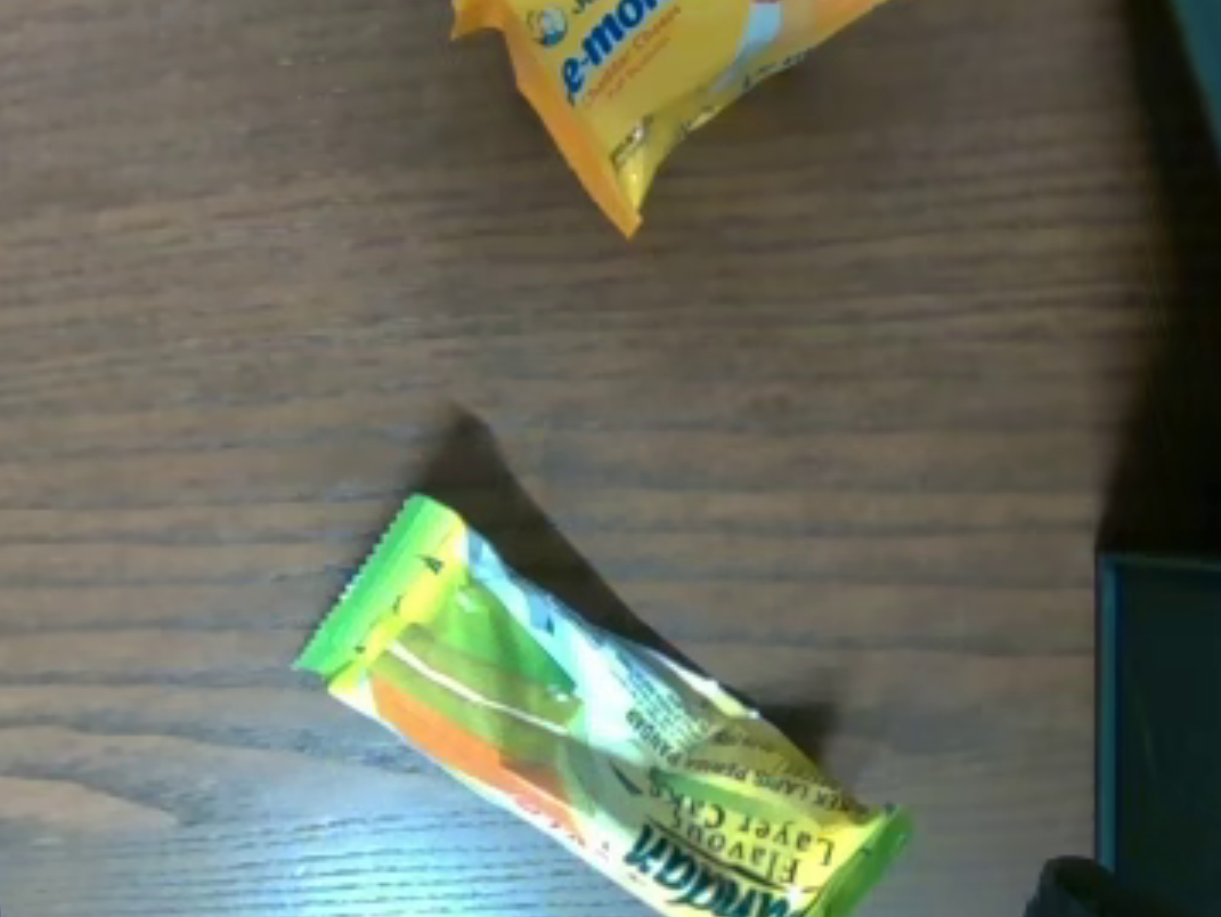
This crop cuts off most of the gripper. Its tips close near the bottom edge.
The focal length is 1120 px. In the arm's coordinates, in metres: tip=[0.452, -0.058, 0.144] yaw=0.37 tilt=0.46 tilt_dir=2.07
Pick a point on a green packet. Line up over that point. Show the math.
Green packet: pixel (593, 737)
Where the gripper would land: (532, 687)
Gap right in the picture ≈ 0.012 m
Gap up in the picture ≈ -0.010 m
Picture right, in the arm's axes = (cos(yaw), sin(yaw)) = (cos(0.37), sin(0.37)) = (0.932, 0.362)
Picture up, in the arm's axes = (-sin(yaw), cos(yaw)) = (-0.362, 0.932)
Move = gap right × picture right + gap up × picture up = 0.012 × (0.932, 0.362) + (-0.010) × (-0.362, 0.932) = (0.015, -0.005) m
Target = tip + move = (0.452, -0.058) + (0.015, -0.005) = (0.467, -0.063) m
Distance to move = √(0.015² + (-0.005)²) = 0.016 m
Lined up already (within 0.02 m)? 0.016 < 0.02, so yes
